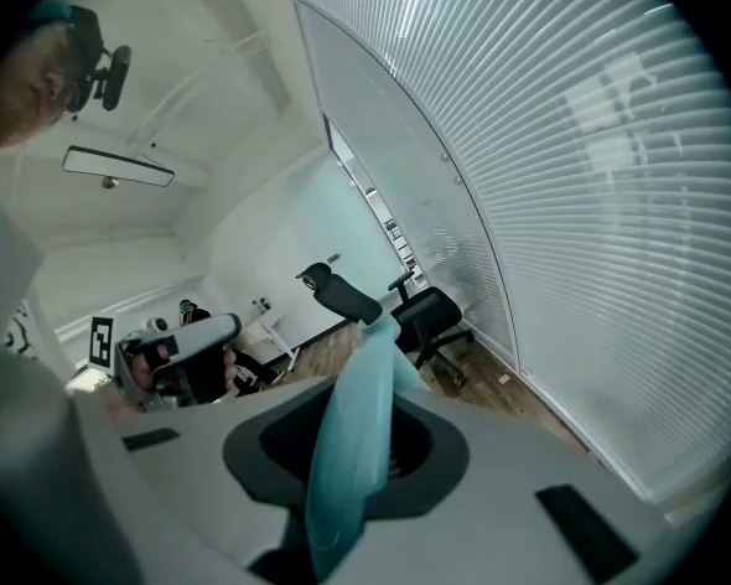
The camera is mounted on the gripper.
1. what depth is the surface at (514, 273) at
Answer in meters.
0.618 meters
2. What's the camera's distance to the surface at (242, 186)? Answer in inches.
91.3 inches
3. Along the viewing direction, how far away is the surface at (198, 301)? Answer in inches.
106.9 inches
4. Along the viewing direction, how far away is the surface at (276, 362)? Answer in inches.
121.5 inches
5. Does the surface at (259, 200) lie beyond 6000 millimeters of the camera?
nope
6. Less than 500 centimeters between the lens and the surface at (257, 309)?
yep
